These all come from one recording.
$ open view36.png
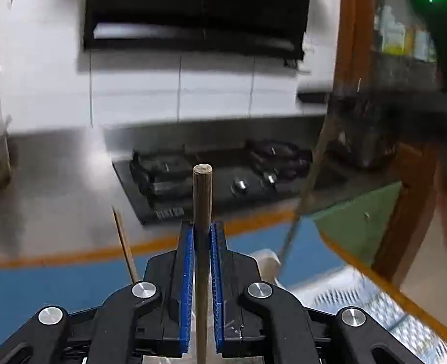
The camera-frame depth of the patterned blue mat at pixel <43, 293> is 41.5 cm.
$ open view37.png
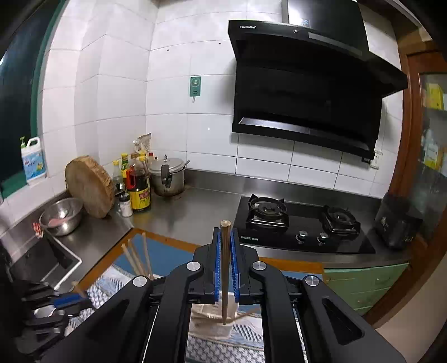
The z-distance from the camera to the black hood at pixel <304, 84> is 68.8 cm.
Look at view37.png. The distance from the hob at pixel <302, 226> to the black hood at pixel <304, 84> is 73.5 cm.
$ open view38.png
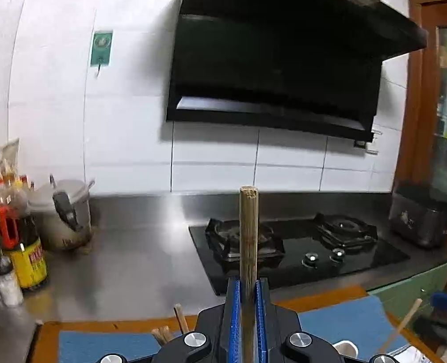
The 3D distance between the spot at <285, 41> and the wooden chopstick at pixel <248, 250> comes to 97.9 cm.
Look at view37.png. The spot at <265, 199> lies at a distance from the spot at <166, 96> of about 88.9 cm.
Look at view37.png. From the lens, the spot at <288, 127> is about 84.1 cm away.
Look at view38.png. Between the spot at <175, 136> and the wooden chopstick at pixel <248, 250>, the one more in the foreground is the wooden chopstick at pixel <248, 250>.
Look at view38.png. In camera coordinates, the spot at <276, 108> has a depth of 99.3 cm.
